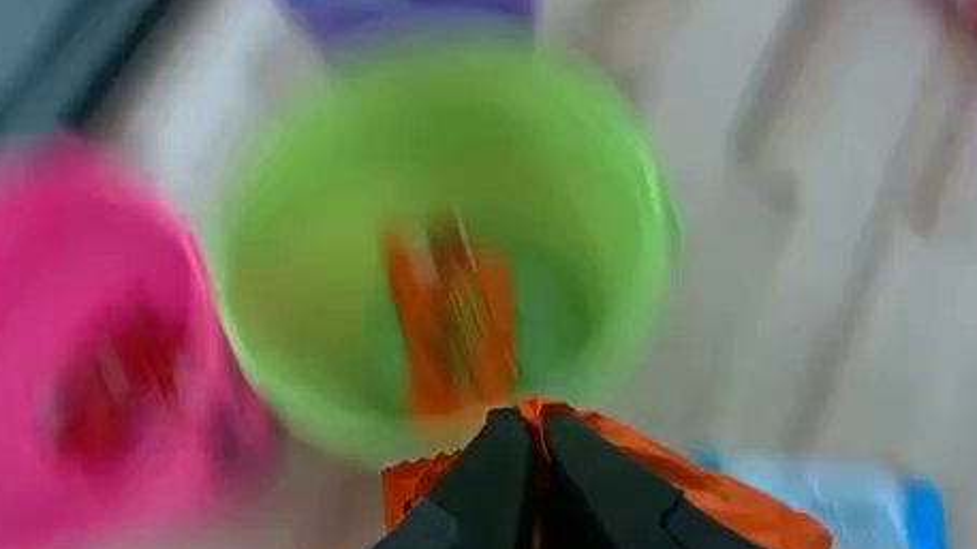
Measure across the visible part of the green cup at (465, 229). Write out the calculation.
Real span ≈ 14.6 cm
Opposite edges: (221, 315), (653, 165)
Apparent span = √((653 - 221)² + (315 - 165)²) = 457 px
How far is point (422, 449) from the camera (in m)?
0.205
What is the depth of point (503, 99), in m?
0.263
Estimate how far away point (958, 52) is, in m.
0.340
